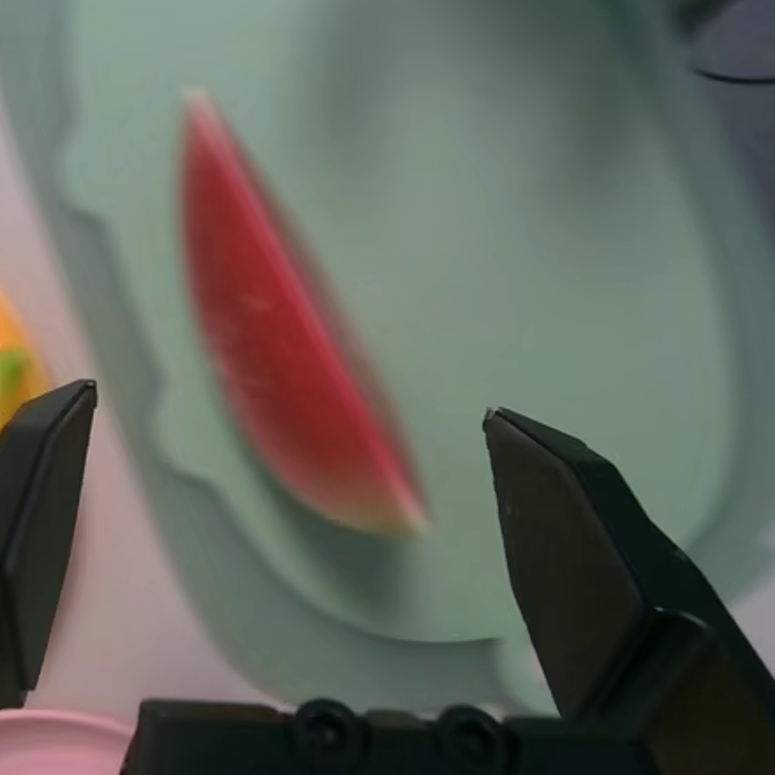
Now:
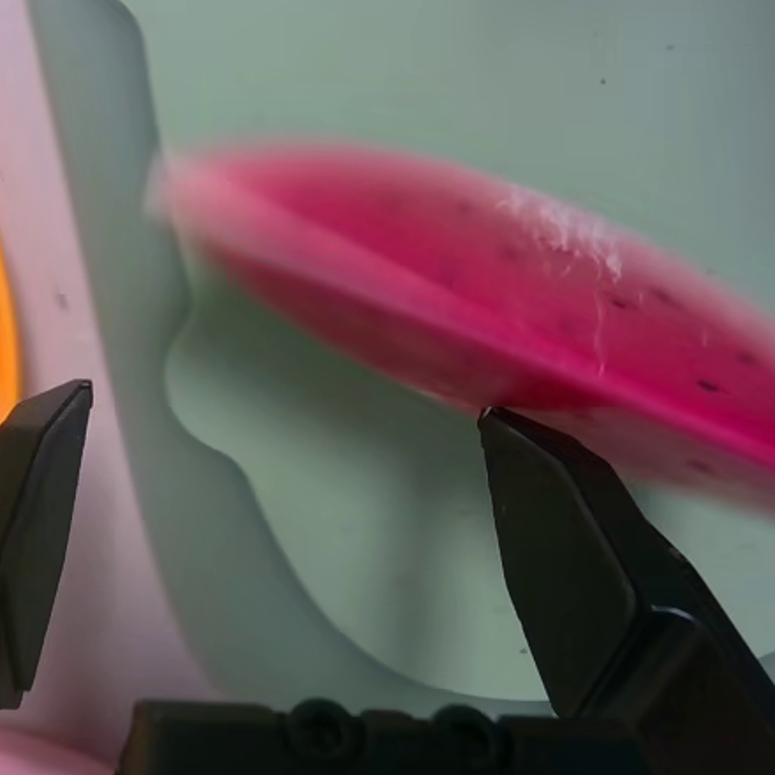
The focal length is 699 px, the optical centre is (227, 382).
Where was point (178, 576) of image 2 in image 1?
[181, 584]
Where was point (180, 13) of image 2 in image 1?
[128, 215]
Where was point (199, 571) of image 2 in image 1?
[195, 577]
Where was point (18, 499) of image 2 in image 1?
on the gripper
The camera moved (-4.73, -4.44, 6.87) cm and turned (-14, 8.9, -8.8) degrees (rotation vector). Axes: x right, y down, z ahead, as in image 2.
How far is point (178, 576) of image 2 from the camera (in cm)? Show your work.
Match in image 1: (181, 584)
Lens distortion: small
With the camera's turn undone = (181, 584) rotated by (14, -8.9, 8.8) degrees = (56, 393)
Parallax in y = 393 − 576 = -183 px
Pixels from centre = 393 − 382 = 11 px
Depth = (focal length × move down − pixels from centre × move ahead) / parallax = (699 × (-4.44) − 11 × 6.87) / (-183) = (-3103.56 − 75.57) / (-183) = -3179.13 / (-183) = 17.4 cm
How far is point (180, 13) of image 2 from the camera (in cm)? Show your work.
Match in image 1: (128, 215)
Lens distortion: small
With the camera's turn undone = (128, 215) rotated by (14, -8.9, 8.8) degrees = (43, -15)
Parallax in x = 43 − 180 = -137 px
Pixels from centre = 43 − 227 = -184 px
Depth = (focal length × move right − pixels from centre × move ahead) / parallax = (699 × (-4.73) − (-184) × 6.87) / (-137) = (-3306.27 − (-1264.08)) / (-137) = -2042.19 / (-137) = 14.9 cm
